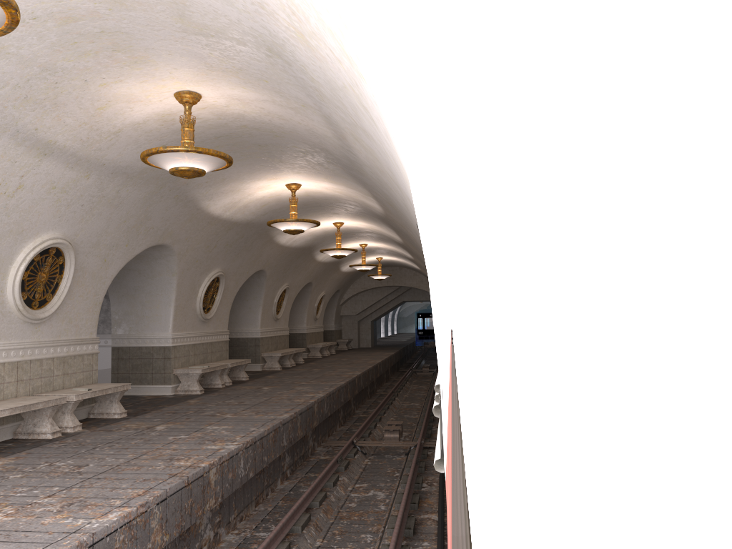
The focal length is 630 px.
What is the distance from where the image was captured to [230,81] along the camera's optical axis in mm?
6650

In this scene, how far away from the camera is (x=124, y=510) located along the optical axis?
4873mm

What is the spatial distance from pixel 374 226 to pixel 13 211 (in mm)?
9972

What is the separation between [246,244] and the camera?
586 inches

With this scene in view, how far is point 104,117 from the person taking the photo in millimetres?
7280

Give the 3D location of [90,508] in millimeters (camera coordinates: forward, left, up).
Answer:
(4943, 2149, -1826)

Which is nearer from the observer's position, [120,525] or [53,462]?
[120,525]

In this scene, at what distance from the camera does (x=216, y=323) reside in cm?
1527

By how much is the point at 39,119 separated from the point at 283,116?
2.62m

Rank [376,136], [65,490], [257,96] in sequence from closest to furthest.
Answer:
[376,136] → [65,490] → [257,96]

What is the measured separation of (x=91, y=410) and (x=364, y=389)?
10106 mm

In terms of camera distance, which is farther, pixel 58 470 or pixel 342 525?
pixel 342 525

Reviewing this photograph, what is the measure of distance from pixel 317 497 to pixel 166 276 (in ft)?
19.6

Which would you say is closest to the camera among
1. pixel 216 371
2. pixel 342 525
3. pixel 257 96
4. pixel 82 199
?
pixel 257 96

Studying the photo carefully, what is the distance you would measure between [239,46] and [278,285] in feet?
47.5

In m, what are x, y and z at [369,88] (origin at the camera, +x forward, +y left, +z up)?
(2.88, -0.02, 0.84)

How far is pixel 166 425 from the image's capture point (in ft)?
29.2

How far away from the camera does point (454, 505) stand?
153 inches

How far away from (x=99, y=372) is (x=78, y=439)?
17.5 feet

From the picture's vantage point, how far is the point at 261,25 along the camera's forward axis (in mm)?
4540

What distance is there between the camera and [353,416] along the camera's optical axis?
16.3m

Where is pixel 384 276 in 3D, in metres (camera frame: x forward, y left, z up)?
(25.96, -0.78, -0.07)

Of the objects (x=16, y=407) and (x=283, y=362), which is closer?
(x=16, y=407)
